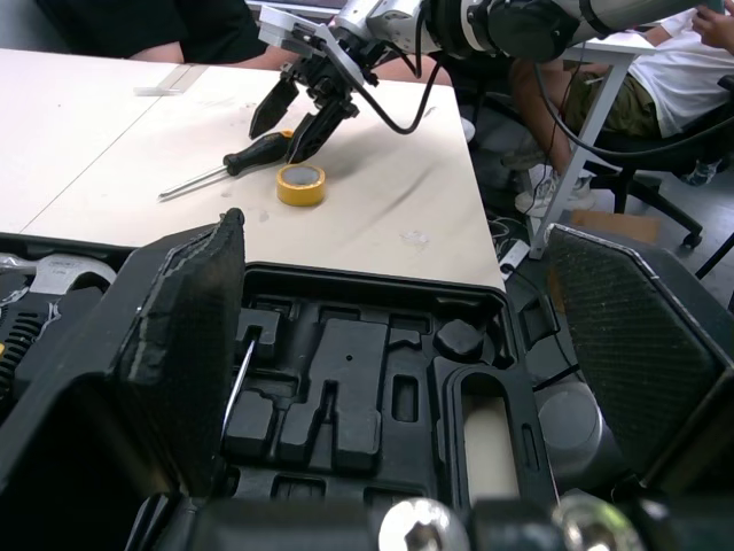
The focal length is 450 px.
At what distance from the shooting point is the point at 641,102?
3.990ft

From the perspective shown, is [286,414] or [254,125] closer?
[286,414]

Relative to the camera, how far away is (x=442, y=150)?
50.8cm

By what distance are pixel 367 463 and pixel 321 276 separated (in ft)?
0.41

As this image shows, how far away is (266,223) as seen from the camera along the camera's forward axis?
0.38 meters

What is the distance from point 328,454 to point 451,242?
0.22 m

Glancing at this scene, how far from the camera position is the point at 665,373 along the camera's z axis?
0.06 meters

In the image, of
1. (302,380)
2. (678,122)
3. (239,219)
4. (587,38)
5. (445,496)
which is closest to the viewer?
(239,219)

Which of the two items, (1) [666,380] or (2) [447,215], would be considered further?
(2) [447,215]

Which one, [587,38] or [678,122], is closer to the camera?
[587,38]

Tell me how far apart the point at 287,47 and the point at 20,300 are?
0.29 m

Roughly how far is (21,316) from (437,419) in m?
0.24

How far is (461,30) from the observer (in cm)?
37.9

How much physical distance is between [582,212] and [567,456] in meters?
1.06

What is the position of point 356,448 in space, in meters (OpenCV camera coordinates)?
(-0.005, 0.084, 0.220)

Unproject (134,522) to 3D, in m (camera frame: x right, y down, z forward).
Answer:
(-0.035, 0.037, 0.067)

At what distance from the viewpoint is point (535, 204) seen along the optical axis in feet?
4.83

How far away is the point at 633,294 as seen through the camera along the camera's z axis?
0.230 ft

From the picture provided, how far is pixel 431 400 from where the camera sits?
0.25m

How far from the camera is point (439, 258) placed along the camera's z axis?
0.37 meters

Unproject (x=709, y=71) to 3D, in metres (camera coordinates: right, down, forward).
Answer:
(0.881, -0.523, 1.139)

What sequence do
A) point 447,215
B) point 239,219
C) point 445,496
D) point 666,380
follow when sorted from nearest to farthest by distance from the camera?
point 666,380, point 239,219, point 445,496, point 447,215
